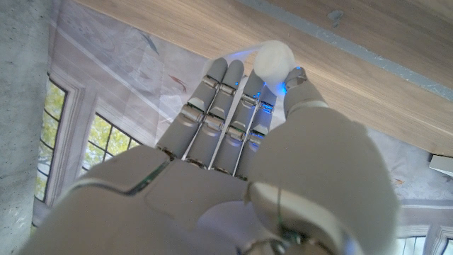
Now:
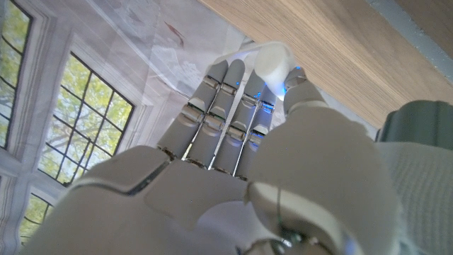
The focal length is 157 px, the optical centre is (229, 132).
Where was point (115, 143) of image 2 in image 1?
hidden
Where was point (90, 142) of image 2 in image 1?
hidden
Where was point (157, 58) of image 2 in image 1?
[165, 105]
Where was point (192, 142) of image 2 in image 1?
moved
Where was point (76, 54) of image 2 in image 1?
[100, 113]
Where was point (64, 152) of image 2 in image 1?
hidden
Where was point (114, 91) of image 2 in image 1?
[131, 139]
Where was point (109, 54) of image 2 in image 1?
[126, 109]
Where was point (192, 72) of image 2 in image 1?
hidden
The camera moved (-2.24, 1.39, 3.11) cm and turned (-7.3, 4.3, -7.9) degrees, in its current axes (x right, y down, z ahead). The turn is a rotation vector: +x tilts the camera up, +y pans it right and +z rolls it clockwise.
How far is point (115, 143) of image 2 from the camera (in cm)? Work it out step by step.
Match in image 1: hidden, so can't triangulate
Estimated depth ~ 40.5 cm
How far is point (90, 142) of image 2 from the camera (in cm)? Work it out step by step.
Match in image 1: hidden, so can't triangulate
Estimated depth ~ 40.0 cm
